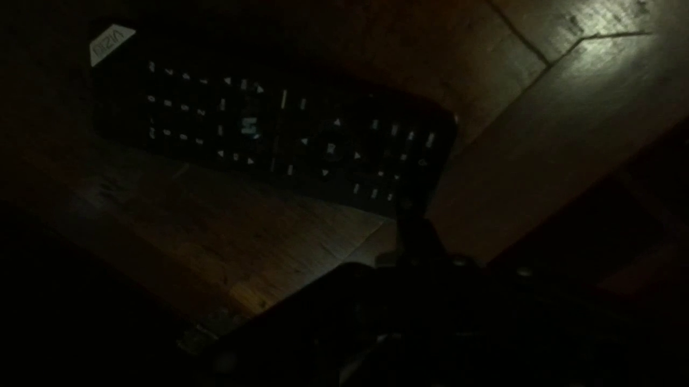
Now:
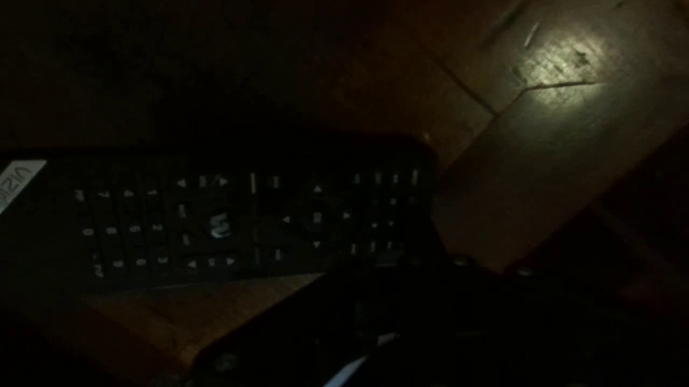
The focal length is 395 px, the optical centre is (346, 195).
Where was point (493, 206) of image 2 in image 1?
[538, 157]
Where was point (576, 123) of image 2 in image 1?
[628, 74]
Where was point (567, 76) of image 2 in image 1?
[625, 26]
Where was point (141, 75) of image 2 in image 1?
[204, 20]
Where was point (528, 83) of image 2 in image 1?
[585, 32]
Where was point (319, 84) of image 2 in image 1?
[376, 31]
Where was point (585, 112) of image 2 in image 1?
[639, 63]
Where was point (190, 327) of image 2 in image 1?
[240, 265]
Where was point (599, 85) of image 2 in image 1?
[657, 35]
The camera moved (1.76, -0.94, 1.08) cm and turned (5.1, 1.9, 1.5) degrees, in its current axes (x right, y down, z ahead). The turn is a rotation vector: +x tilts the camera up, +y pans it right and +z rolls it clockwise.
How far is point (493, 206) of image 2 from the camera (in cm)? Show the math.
In image 1: (538, 157)
Lens distortion: small
Without the rotation = (538, 157) rotated by (-5.1, -1.9, -1.5) degrees = (521, 188)
Shift in x = 521 − 493 = 28 px
Pixels from centre = 521 − 346 = 175 px
Depth = (focal length × move right − pixels from centre × move ahead) ÷ shift = (395 × 1.76 − 175 × 1.08) ÷ 28 = (695.2 − 189) ÷ 28 = 506.2 ÷ 28 = 18.1 cm
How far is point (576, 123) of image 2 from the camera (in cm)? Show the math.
In image 1: (628, 74)
Lens distortion: small
Without the rotation = (628, 74) rotated by (-5.1, -1.9, -1.5) degrees = (600, 107)
Shift in x = 600 − 576 = 24 px
Pixels from centre = 600 − 346 = 254 px
Depth = (focal length × move right − pixels from centre × move ahead) ÷ shift = (395 × 1.76 − 254 × 1.08) ÷ 24 = (695.2 − 274.32) ÷ 24 = 420.88 ÷ 24 = 17.5 cm
